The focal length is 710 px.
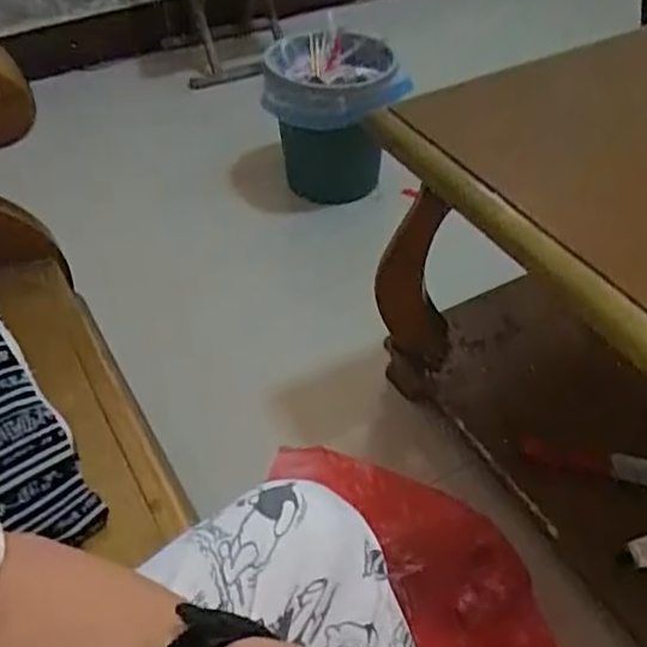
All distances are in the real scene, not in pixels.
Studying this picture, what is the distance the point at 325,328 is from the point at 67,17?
0.86m

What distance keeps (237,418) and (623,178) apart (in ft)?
3.08

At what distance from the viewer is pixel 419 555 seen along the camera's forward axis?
0.69 metres

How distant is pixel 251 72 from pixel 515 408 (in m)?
1.10

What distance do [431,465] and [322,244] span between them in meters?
0.45

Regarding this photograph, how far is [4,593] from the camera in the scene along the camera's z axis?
27.6 centimetres

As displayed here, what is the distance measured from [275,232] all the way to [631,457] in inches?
27.60

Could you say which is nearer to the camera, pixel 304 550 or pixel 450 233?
pixel 304 550

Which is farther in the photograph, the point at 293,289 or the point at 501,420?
the point at 293,289

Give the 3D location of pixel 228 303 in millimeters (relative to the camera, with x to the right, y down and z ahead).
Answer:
(-189, -40, 1412)

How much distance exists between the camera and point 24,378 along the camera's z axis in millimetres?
636

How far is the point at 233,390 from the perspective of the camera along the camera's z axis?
61.08 inches

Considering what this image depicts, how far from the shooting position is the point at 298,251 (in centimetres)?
128.6

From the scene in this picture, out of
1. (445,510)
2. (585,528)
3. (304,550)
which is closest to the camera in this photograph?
(304,550)

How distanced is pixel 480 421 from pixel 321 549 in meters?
0.57

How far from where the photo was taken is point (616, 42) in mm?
925

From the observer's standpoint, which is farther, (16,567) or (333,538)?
(333,538)

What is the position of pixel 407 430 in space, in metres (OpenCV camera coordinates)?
(0.129, 0.164, 1.077)

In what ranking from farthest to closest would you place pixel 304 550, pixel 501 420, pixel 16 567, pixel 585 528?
pixel 501 420 → pixel 585 528 → pixel 304 550 → pixel 16 567

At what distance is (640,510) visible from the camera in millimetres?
894

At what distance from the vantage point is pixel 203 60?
1731mm

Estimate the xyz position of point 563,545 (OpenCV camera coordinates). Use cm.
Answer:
(31.5, 29.1, 91.1)

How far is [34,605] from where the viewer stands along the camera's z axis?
27.6cm
